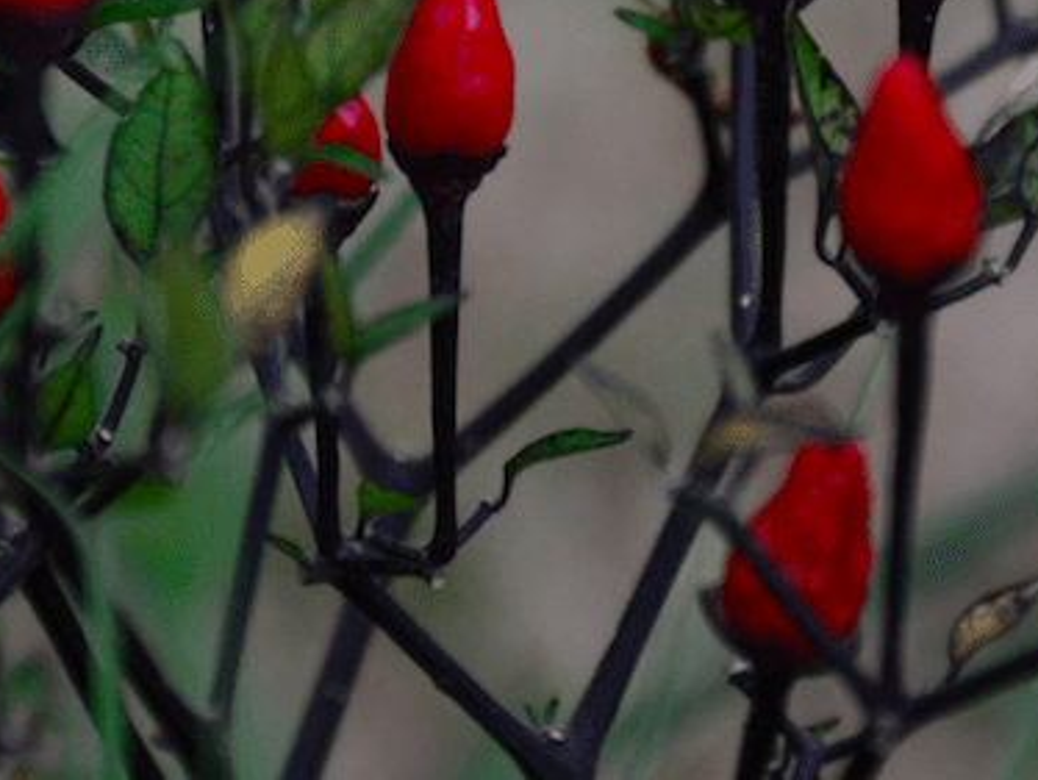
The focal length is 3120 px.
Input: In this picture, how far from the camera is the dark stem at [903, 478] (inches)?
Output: 11.3
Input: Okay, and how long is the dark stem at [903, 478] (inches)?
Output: 1.5
